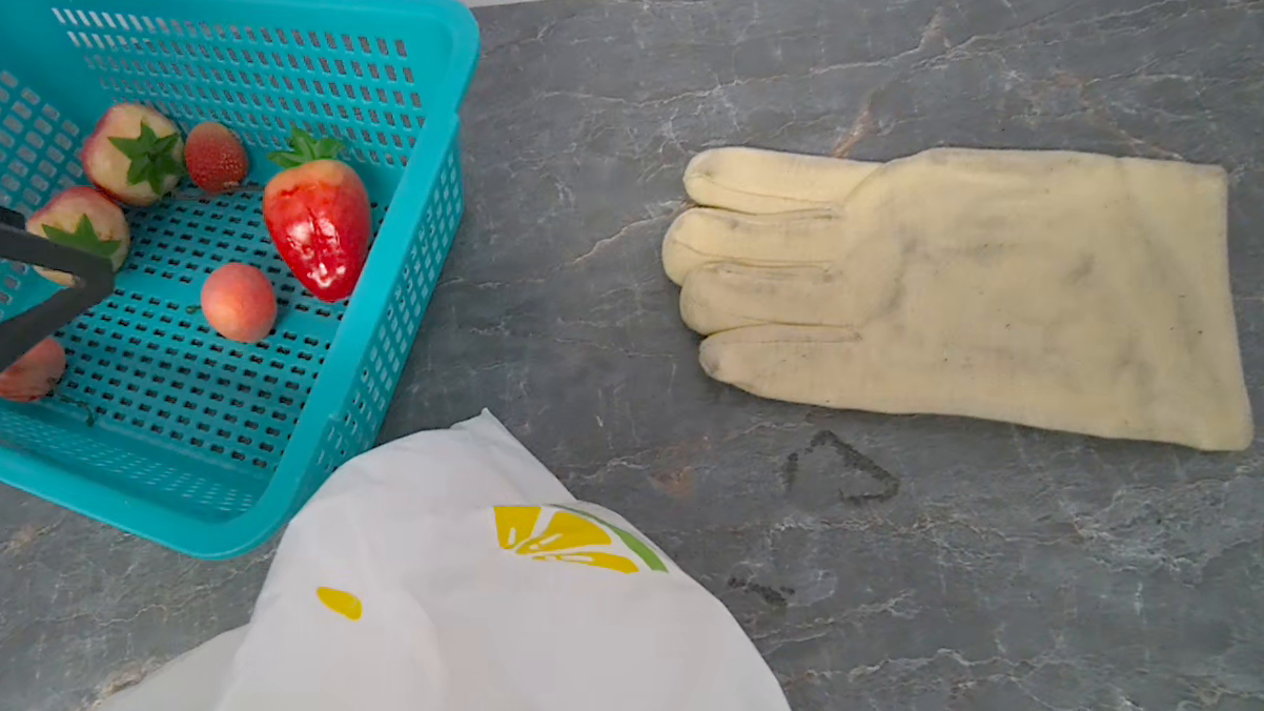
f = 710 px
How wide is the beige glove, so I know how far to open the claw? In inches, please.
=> 5.1 in
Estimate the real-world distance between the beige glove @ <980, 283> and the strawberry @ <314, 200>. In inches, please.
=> 13.4 in
